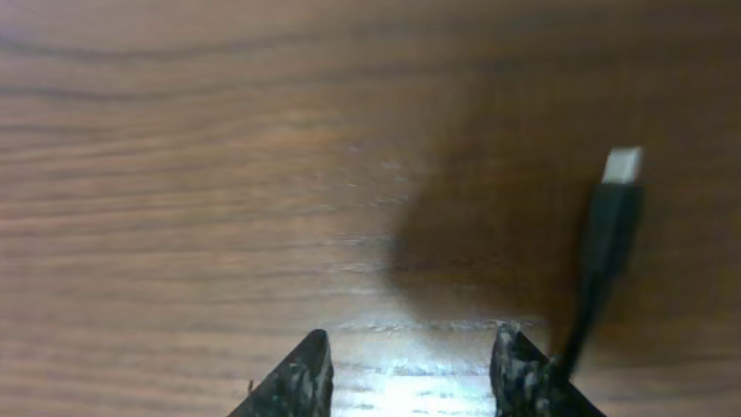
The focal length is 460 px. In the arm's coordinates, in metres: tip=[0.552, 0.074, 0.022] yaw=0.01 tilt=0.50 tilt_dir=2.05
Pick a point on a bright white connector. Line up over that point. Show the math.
Bright white connector: at (623, 164)
Going straight down, the gripper lands at: (430, 341)
Gap right in the picture: about 0.047 m
Gap up in the picture: about 0.047 m
Picture right, in the arm's axes = (cos(yaw), sin(yaw)) = (cos(0.01), sin(0.01)) = (1.000, 0.010)
Picture up, in the arm's axes = (-sin(yaw), cos(yaw)) = (-0.010, 1.000)
Move = gap right * picture right + gap up * picture up = 0.047 * (1.000, 0.010) + 0.047 * (-0.010, 1.000) = (0.047, 0.047) m
Target = tip + move = (0.552, 0.074) + (0.047, 0.047) = (0.599, 0.121) m
Distance to move = sqrt(0.047^2 + 0.047^2) = 0.066 m
Lined up before the move (within 0.02 m)? 0.066 >= 0.02, so no
